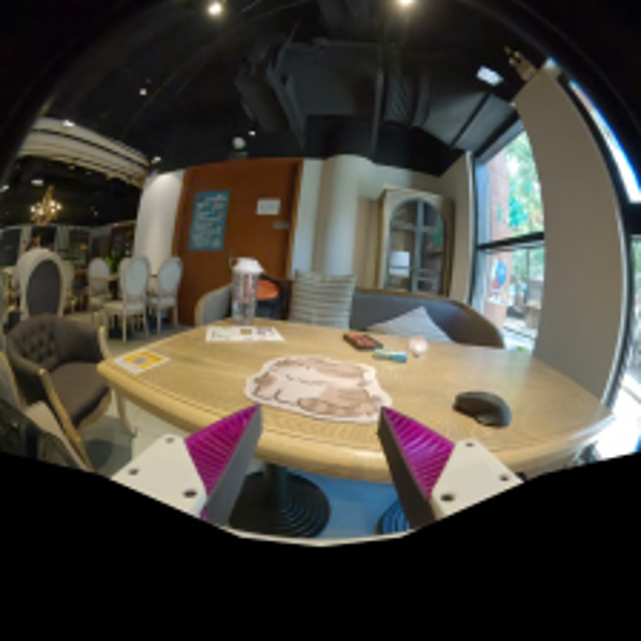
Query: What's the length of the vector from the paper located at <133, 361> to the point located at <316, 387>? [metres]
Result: 0.39 m
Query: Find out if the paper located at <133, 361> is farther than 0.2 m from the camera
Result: yes
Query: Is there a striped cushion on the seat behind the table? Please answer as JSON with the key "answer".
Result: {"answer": "yes"}
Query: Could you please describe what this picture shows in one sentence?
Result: A two-fingered gripper faces a wooden table holding several small items in a café-like room with chairs, a sofa and a large window.
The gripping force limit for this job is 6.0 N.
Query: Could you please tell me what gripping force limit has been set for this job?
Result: The gripping force limit is 6.0 N.
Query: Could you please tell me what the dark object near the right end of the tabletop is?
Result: A black computer mouse
